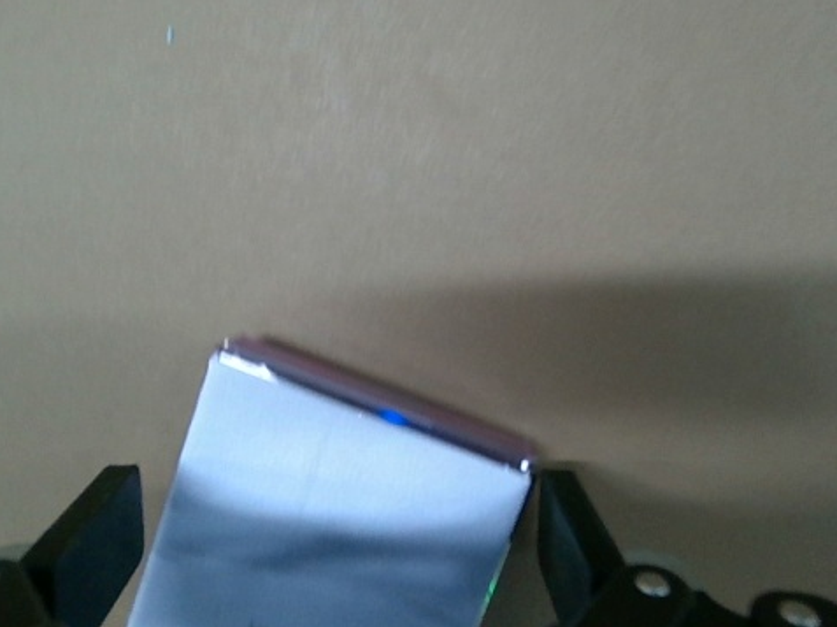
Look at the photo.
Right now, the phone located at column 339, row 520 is 21 millimeters from the gripper tips.
